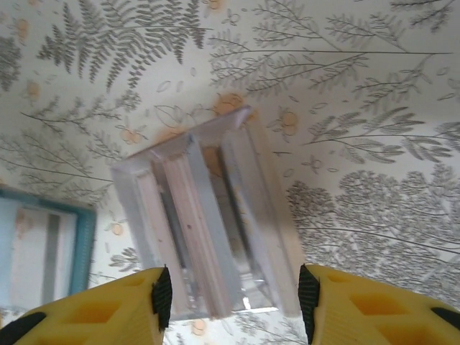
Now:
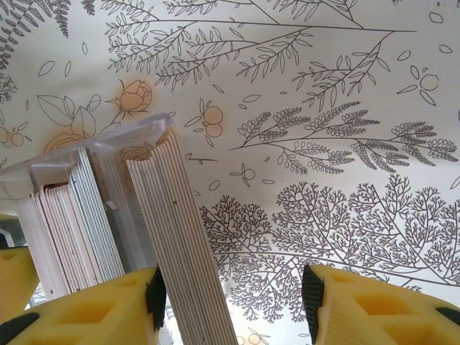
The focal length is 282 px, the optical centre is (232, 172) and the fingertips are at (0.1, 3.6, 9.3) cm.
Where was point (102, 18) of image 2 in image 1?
[208, 50]
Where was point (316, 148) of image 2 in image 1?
[372, 143]
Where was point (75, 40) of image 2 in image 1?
[187, 66]
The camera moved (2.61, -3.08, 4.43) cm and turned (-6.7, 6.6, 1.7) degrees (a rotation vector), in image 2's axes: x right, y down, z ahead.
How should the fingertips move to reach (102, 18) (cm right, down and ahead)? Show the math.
In image 1: (208, 50)
Lens distortion: small
With the camera's turn undone = (208, 50) rotated by (6.7, -6.6, -1.7) degrees = (168, 7)
Disparity in x = 168 - 102 = 66 px
Pixels from centre = 168 - 232 = -64 px
Depth = (focal length * move right - pixels from centre * move ahead) / disparity = (282 * 2.61 - (-64) * 4.43) / 66 = (736.02 - (-283.52)) / 66 = 1019.54 / 66 = 15.4 cm
Right of the camera = (x - centre x) * depth / focal length = (102 - 232) * 15.4 / 282 = -7.1 cm
Down from the camera = (y - centre y) * depth / focal length = (18 - 172) * 15.4 / 282 = -8.4 cm
Offset = (right, down, depth) - fingertips = (-7.1, -8.4, 15.4) - (0.1, 3.6, 9.3) = (-7.2, -12.0, 6.1) cm
Between the fingers? no
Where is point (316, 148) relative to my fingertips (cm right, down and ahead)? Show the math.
In image 1: (372, 143)
Lens distortion: small
With the camera's turn undone = (372, 143) rotated by (6.7, -6.6, -1.7) degrees = (334, 108)
Disparity in y = 108 - 148 = -40 px
Pixels from centre = 108 - 172 = -64 px
Depth = (focal length * move down - pixels from centre * move ahead) / disparity = (282 * (-3.08) - (-64) * 4.43) / (-40) = (-868.56 - (-283.52)) / (-40) = -585.04 / (-40) = 14.6 cm
Right of the camera = (x - centre x) * depth / focal length = (316 - 232) * 14.6 / 282 = 4.3 cm
Down from the camera = (y - centre y) * depth / focal length = (148 - 172) * 14.6 / 282 = -1.2 cm
Offset = (right, down, depth) - fingertips = (4.3, -1.2, 14.6) - (0.1, 3.6, 9.3) = (4.2, -4.8, 5.3) cm
Between the fingers? no
